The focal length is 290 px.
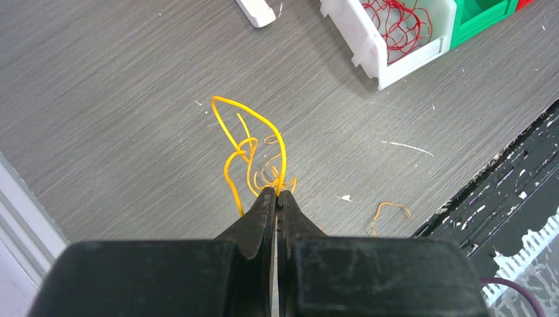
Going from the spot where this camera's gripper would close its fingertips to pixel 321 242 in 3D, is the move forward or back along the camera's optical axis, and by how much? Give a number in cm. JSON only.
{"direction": "back", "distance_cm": 11.5}

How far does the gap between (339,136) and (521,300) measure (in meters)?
0.340

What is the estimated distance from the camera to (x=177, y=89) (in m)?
0.400

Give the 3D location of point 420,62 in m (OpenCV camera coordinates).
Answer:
(0.196, -0.136, 0.393)

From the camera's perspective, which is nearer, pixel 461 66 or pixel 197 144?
pixel 197 144

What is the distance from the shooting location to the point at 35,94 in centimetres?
38.7

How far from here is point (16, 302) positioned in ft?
1.184

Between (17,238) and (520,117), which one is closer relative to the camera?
(17,238)

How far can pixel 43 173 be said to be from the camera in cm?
37.6

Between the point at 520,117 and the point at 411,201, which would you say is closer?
the point at 411,201

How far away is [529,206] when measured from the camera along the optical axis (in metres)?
0.411

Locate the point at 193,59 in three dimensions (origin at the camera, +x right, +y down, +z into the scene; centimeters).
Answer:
(-12.3, -14.4, 40.7)

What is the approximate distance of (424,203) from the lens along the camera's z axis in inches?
15.96

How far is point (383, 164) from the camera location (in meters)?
0.408

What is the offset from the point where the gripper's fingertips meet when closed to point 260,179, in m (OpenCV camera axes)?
(-0.024, 0.008, 0.244)

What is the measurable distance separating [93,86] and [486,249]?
59.7cm

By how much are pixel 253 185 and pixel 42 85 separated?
322 millimetres

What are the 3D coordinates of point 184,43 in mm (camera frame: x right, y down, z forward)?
(-136, -168, 409)

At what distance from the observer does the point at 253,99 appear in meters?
0.406

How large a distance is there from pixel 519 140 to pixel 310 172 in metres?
0.326

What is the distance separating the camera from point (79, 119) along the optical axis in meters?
0.387

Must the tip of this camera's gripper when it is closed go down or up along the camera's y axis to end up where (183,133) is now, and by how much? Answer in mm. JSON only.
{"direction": "up", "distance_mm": 54}

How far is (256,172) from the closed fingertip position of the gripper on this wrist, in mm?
246

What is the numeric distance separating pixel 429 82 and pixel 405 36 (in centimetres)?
7.7

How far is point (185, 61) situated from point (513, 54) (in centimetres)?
50.3
